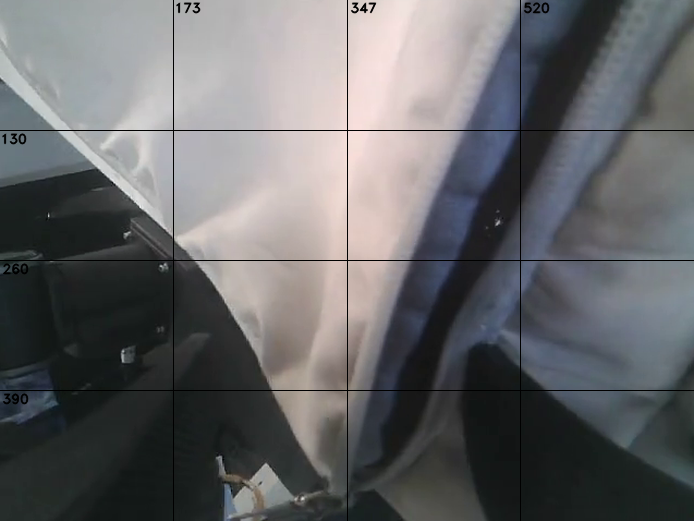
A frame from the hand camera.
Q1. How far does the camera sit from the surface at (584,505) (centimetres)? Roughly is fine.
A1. ~7 cm.

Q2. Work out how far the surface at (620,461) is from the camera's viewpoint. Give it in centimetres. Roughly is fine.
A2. ~8 cm.

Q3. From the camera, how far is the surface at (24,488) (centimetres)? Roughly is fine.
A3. ~6 cm.

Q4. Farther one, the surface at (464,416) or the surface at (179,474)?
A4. The surface at (464,416).

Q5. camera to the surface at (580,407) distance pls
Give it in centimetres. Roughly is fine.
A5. ~11 cm.

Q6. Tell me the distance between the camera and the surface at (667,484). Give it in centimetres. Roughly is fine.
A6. ~7 cm.

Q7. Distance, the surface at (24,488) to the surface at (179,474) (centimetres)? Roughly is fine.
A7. ~4 cm.

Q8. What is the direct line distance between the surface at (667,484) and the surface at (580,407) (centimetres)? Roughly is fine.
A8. ~4 cm.

